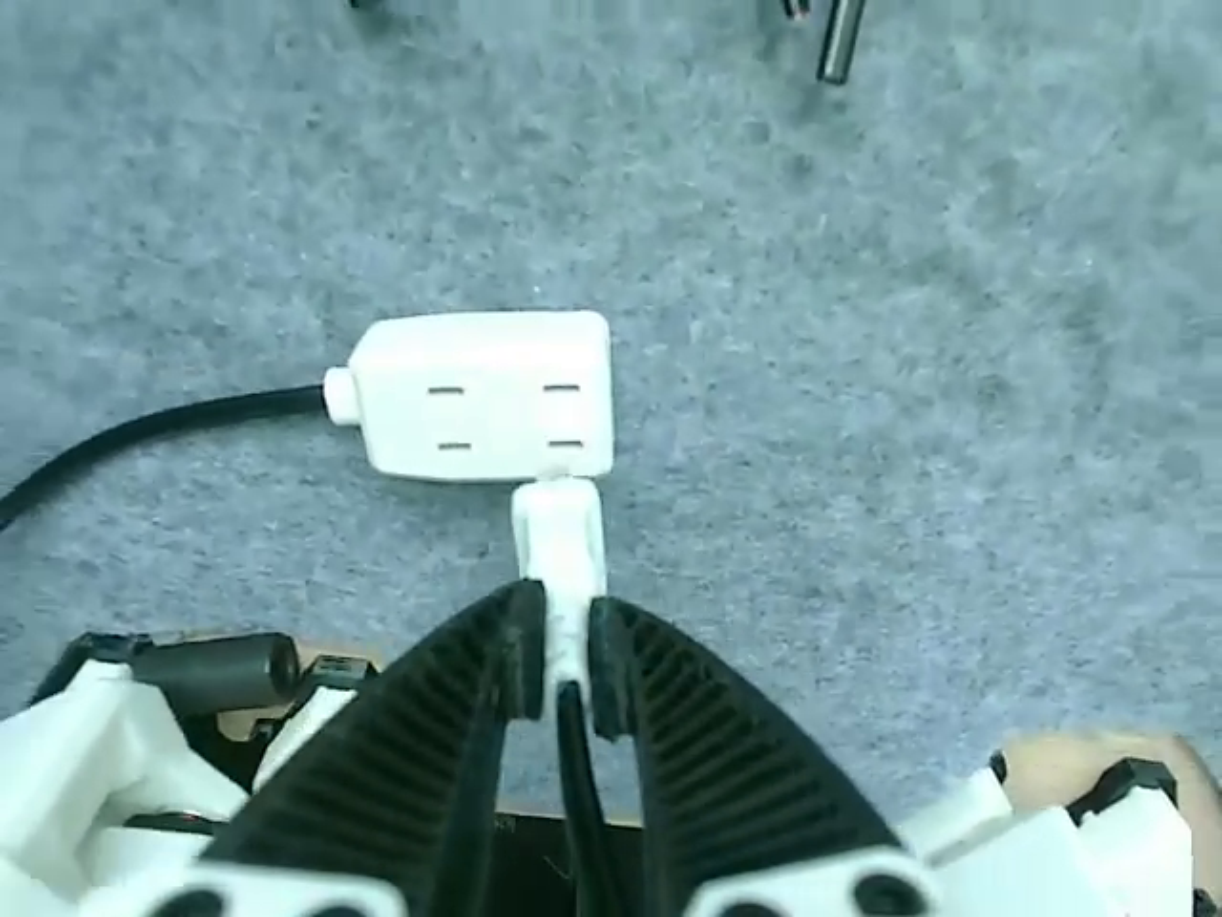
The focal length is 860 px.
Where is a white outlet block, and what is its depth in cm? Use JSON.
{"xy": [487, 396], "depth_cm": 16.1}
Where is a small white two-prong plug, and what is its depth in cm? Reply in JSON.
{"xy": [558, 545], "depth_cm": 14.2}
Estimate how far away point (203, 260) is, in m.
0.164
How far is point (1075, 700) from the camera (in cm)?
23.3
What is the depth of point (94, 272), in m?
0.164
